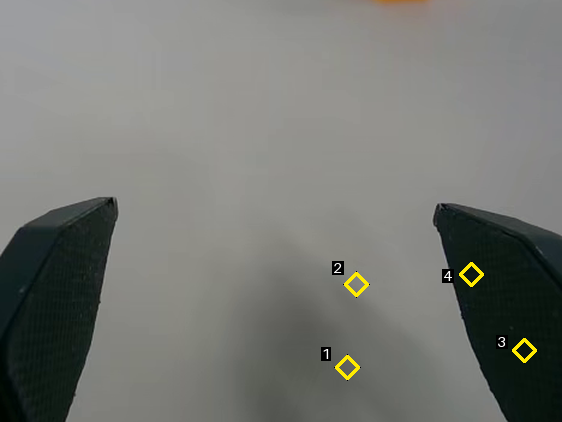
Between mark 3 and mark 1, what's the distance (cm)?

5.0 cm

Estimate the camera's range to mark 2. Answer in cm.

13.4 cm

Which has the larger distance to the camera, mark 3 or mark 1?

Mark 1

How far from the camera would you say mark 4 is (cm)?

9.1 cm

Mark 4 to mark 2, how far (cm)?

4.6 cm

